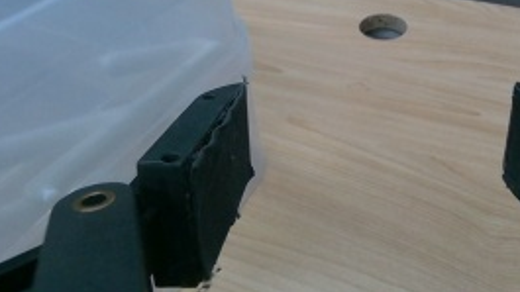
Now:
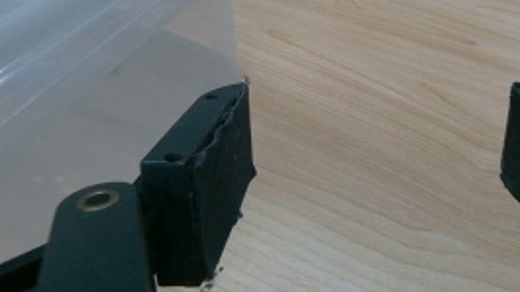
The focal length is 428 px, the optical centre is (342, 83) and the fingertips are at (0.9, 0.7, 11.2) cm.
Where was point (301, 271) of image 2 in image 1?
out of view
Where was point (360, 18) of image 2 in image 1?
[370, 99]
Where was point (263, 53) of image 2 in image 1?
[284, 140]
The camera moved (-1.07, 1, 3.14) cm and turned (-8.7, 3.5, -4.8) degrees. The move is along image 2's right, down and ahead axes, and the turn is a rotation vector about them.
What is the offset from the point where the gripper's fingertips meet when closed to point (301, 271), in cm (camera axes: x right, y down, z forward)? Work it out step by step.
Same point in image 1: out of view, so can't triangulate
Depth ≈ 20.2 cm
Right of the camera = (x − centre x) × depth / focal length = (301 − 342) × 20.2 / 428 = -1.9 cm
Down from the camera = (y − centre y) × depth / focal length = (271 − 83) × 20.2 / 428 = 8.9 cm
Offset = (right, down, depth) − fingertips = (-1.9, 8.9, 20.2) − (0.9, 0.7, 11.2) = (-2.8, 8.2, 9.0) cm
If I closed now, would that point be between the fingertips? no
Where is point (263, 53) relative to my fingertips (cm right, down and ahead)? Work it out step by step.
Same point in image 1: (284, 140)
Lens distortion: small
With the camera's turn undone = (284, 140) rotated by (8.7, -3.5, 4.8) degrees = (256, 69)
Shift in y = 69 − 53 = 16 px
Pixels from centre = 69 − 83 = -14 px
Depth = (focal length × move down − pixels from centre × move ahead) / shift = (428 × 1 − (-14) × 3.14) / 16 = (428 − (-43.96)) / 16 = 471.96 / 16 = 29.5 cm
Right of the camera = (x − centre x) × depth / focal length = (263 − 342) × 29.5 / 428 = -5.4 cm
Down from the camera = (y − centre y) × depth / focal length = (53 − 83) × 29.5 / 428 = -2.1 cm
Offset = (right, down, depth) − fingertips = (-5.4, -2.1, 29.5) − (0.9, 0.7, 11.2) = (-6.3, -2.8, 18.3) cm
If I closed now, would that point be between the fingertips? no
